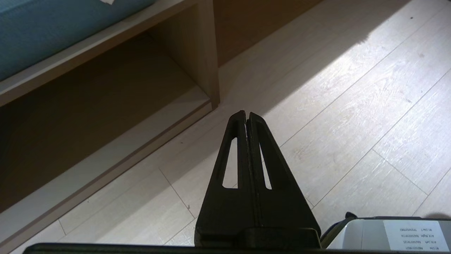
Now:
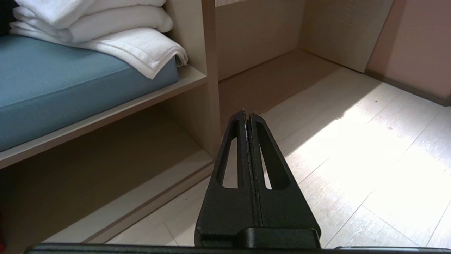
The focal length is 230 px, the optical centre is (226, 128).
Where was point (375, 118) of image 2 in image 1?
[406, 41]
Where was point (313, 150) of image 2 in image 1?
[326, 84]
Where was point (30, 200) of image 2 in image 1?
[9, 149]
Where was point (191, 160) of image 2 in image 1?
[184, 99]
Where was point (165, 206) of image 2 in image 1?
[159, 150]
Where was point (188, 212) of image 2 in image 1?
[184, 157]
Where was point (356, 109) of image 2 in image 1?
[385, 29]
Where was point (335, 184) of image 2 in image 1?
[346, 125]
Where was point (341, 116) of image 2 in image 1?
[364, 39]
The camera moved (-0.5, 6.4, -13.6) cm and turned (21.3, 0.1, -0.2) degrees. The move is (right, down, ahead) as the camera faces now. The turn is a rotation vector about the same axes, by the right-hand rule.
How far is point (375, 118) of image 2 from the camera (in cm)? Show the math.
Same point in image 1: (406, 41)
Lens distortion: small
Corrected for the turn = (406, 41) rotated by (-21.3, -0.1, 0.2) degrees = (394, 131)
Parallax in x = 394 − 375 = 19 px
Pixels from centre = 394 − 226 = 168 px
Depth = (focal length × move right − pixels from centre × move ahead) ÷ parallax = (230 × (-0.5) − 168 × (-13.6)) ÷ 19 = (-115 − (-2284.8)) ÷ 19 = 2169.8 ÷ 19 = 114.2 cm
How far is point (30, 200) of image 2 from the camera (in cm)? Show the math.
Same point in image 1: (9, 149)
Lens distortion: small
Corrected for the turn = (9, 149) rotated by (-21.3, -0.1, 0.2) degrees = (-16, 242)
Parallax in x = -16 − 30 = -46 px
Pixels from centre = -16 − 226 = -242 px
Depth = (focal length × move right − pixels from centre × move ahead) ÷ parallax = (230 × (-0.5) − (-242) × (-13.6)) ÷ (-46) = (-115 − 3291.2) ÷ (-46) = -3406.2 ÷ (-46) = 74.0 cm
